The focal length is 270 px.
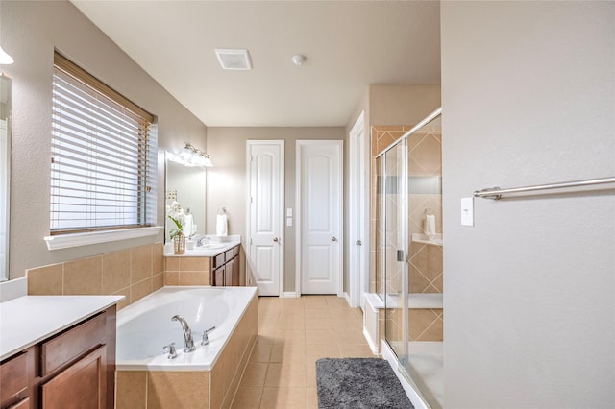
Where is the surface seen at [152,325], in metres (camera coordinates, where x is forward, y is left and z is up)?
(2.18, 1.23, -0.96)

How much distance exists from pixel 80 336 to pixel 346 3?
7.07 feet

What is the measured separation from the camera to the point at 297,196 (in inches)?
159

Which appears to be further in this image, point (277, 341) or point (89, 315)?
point (277, 341)

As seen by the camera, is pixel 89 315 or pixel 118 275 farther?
pixel 118 275

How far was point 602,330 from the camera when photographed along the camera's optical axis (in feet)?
2.02

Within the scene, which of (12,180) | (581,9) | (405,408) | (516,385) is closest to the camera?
(581,9)

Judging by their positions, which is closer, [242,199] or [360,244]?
[360,244]

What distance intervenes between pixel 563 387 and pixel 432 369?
1266 millimetres

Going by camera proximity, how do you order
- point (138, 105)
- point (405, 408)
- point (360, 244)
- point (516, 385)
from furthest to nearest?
point (360, 244)
point (138, 105)
point (405, 408)
point (516, 385)

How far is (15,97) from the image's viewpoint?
4.39 feet

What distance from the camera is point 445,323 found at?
1284 mm

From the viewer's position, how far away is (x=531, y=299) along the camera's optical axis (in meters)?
0.79

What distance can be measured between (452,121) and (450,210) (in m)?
0.41

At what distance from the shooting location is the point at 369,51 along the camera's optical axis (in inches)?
85.3

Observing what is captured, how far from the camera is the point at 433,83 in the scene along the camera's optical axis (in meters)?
2.73

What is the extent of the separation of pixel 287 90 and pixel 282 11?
1147 mm

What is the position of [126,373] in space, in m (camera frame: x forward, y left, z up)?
(1.40, 0.92, -0.87)

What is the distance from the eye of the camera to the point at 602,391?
0.62 metres

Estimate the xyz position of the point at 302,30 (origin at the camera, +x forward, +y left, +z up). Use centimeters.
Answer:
(190, 4, 121)

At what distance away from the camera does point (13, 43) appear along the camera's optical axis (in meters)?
1.33

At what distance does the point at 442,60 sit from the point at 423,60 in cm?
118

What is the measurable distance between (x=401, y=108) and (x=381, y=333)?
85.1 inches
